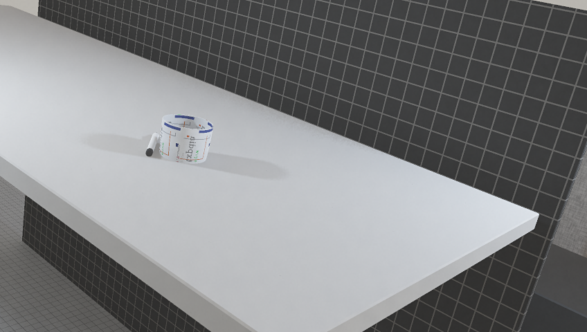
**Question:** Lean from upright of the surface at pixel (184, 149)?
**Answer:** 4°

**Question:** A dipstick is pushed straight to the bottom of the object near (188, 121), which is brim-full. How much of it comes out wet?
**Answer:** 0.046 metres

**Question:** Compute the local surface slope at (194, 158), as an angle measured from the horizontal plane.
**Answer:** 84°

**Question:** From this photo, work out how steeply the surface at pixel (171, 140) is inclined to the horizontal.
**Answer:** 88°

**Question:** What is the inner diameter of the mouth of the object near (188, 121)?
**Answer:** 0.072 metres

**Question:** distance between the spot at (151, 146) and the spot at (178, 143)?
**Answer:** 0.051 metres

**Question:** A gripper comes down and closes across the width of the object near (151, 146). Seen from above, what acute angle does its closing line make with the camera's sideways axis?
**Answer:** 10°

